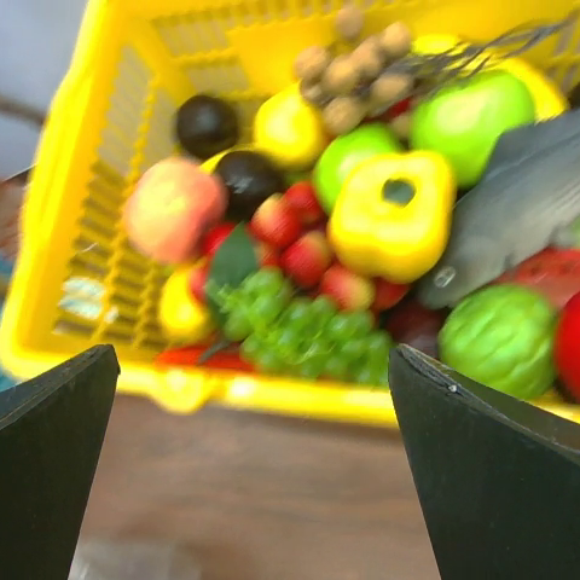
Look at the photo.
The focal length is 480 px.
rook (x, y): rook not found
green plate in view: N
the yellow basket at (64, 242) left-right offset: left: 5.3 in
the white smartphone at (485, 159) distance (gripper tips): not in this picture
